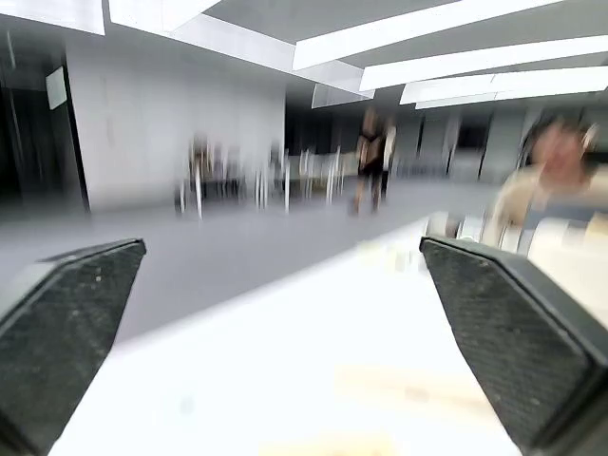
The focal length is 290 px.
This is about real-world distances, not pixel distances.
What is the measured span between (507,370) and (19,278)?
4.59 inches

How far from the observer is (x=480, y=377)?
7.7 centimetres

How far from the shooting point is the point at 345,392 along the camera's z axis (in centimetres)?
39.7

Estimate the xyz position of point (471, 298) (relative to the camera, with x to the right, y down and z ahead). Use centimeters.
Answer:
(4.5, 1.5, 7.7)

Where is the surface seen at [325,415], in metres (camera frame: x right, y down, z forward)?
(0.029, 0.219, 0.362)

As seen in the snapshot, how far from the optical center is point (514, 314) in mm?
65

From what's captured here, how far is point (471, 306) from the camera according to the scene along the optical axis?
0.078m

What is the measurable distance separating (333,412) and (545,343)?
1.193 feet

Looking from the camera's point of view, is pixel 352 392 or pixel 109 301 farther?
pixel 352 392

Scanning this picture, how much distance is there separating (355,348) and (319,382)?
9.9 centimetres

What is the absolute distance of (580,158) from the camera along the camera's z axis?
0.928 m

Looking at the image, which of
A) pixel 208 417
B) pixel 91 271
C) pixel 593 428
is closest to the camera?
pixel 593 428

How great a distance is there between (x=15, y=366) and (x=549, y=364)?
0.365ft

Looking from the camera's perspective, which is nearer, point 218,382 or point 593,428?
point 593,428

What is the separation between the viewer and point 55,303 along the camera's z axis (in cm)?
6.7

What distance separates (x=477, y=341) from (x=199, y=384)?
413 millimetres

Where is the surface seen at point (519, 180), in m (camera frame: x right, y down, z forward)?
(0.771, -0.214, 1.024)

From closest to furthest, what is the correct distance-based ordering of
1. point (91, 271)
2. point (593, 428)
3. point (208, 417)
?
point (593, 428) → point (91, 271) → point (208, 417)

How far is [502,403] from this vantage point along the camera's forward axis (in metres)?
0.071

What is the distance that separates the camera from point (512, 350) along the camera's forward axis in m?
0.067

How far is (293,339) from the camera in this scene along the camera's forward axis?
0.494 meters

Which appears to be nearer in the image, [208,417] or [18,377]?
[18,377]
